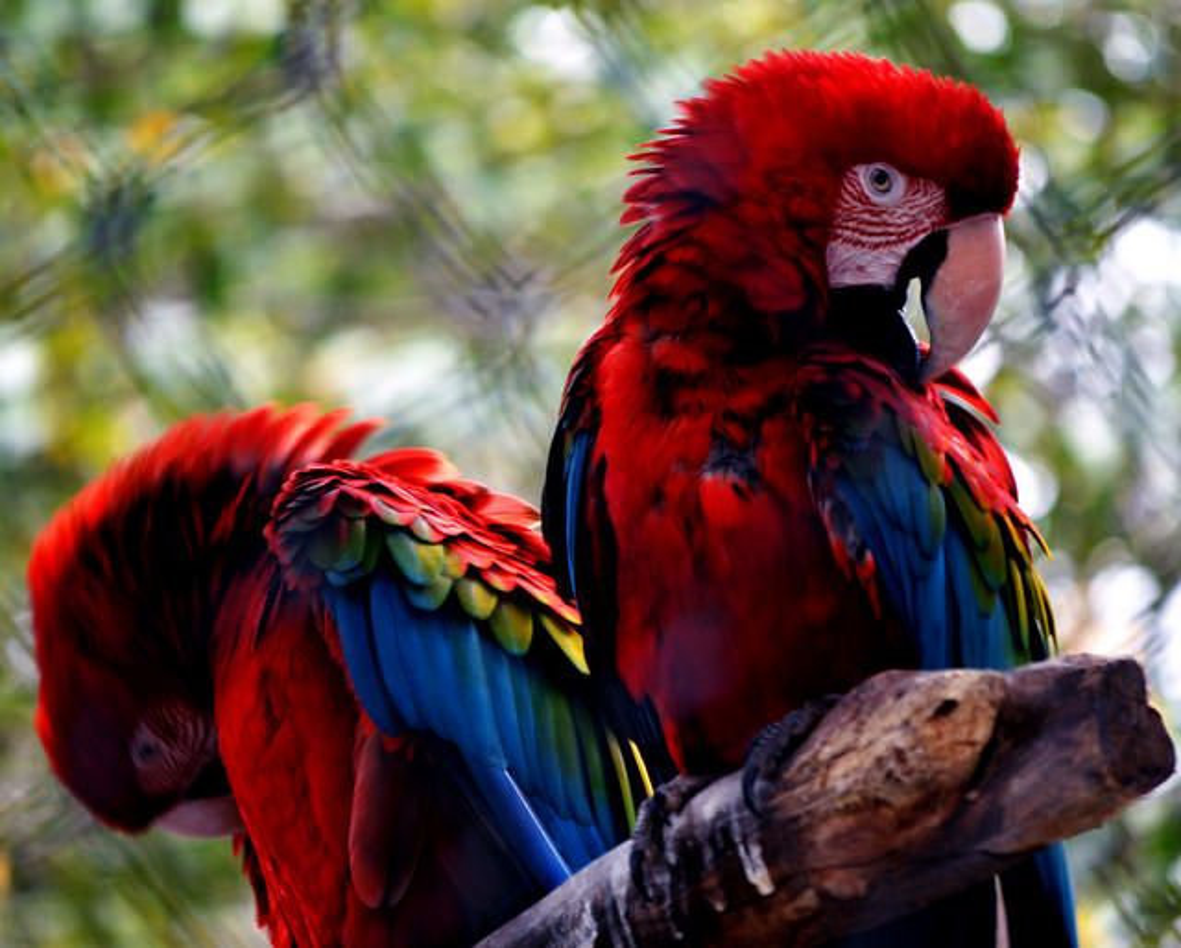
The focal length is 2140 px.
Query: Is the red macaw with tucked head seen at (x=327, y=679) small enough across to fit a 9 centimetres opening?
Result: No
Query: The red macaw with tucked head seen at (x=327, y=679) is how far from the camera? I need it in cm. Digits only.
Result: 95.4
